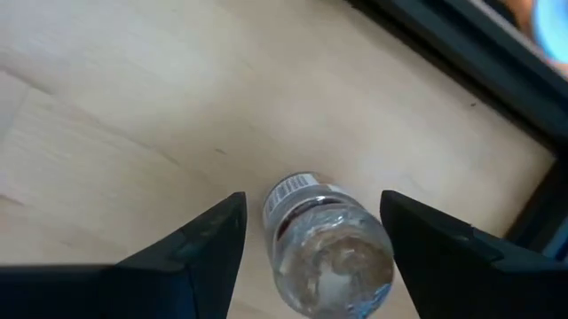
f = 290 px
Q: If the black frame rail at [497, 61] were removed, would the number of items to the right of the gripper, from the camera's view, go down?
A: yes
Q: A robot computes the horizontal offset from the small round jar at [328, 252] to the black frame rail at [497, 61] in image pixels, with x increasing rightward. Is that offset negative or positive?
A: positive
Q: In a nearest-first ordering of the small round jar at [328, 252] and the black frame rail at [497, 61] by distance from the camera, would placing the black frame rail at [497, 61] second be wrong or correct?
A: correct
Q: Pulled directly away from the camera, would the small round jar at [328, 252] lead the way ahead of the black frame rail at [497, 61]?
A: no
